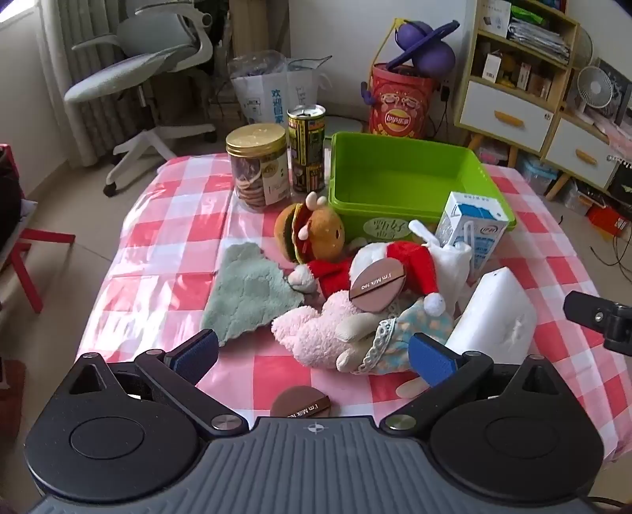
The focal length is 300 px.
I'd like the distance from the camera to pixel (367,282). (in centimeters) Pixel (367,282) sits about 25.4 centimeters away.
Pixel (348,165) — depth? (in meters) Roughly 0.489 meters from the viewpoint.
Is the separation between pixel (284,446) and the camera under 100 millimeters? Yep
